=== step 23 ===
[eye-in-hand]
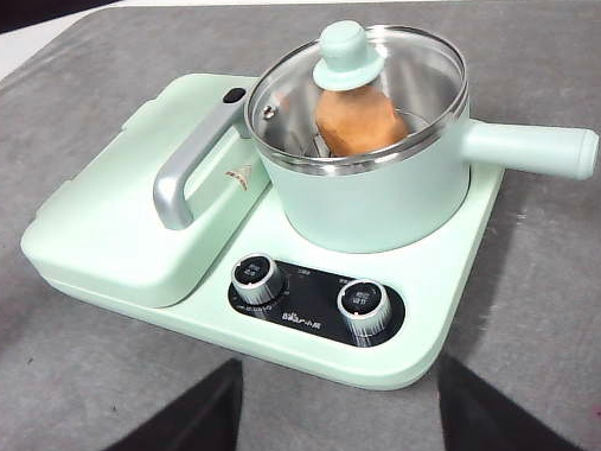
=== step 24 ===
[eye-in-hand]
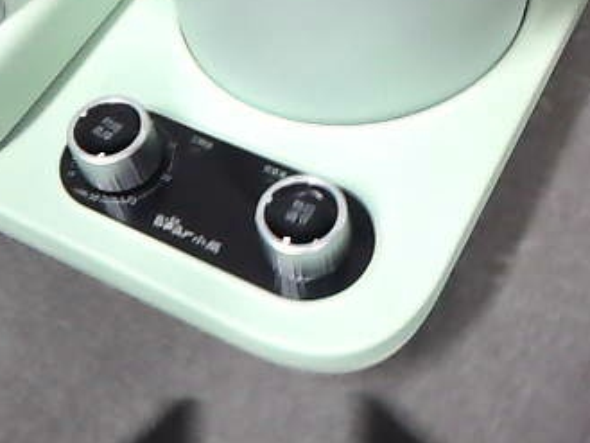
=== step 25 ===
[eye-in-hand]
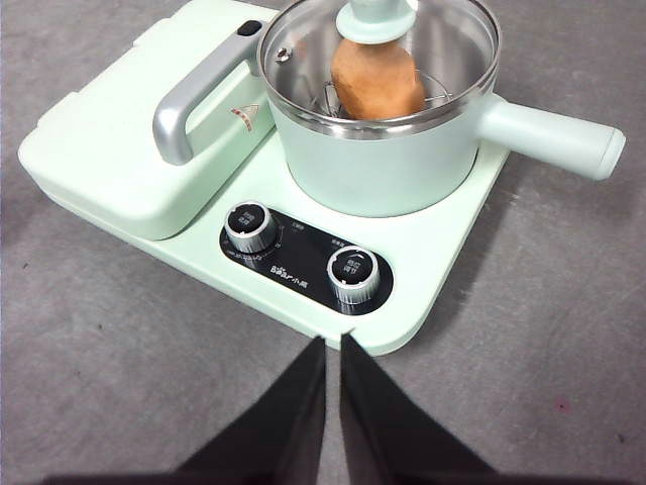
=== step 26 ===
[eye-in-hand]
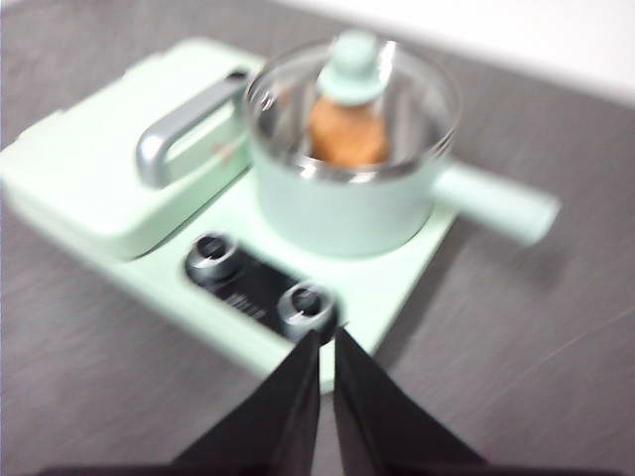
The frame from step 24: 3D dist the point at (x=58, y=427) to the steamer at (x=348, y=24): 0.197 metres
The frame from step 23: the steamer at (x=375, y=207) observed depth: 0.352 metres
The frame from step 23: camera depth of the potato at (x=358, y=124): 0.366 metres
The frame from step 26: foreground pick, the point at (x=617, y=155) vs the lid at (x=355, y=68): the lid at (x=355, y=68)
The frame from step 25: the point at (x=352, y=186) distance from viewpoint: 0.306 metres
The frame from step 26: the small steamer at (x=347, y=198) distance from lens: 0.299 metres
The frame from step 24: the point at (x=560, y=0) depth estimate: 0.349 metres
